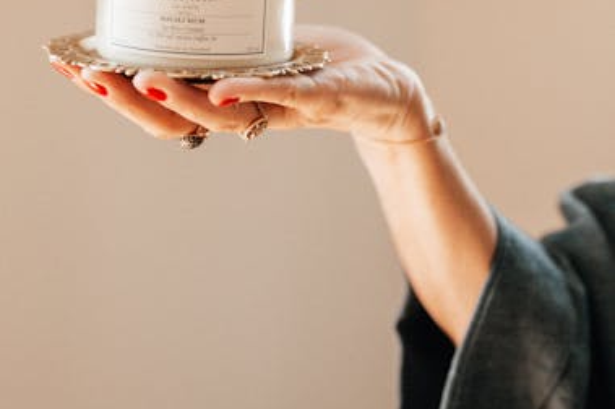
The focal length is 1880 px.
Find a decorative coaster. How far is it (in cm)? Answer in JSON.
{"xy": [197, 75], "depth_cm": 87.4}
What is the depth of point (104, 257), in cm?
129.5
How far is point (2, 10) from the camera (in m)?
1.215
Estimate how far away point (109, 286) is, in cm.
130.2
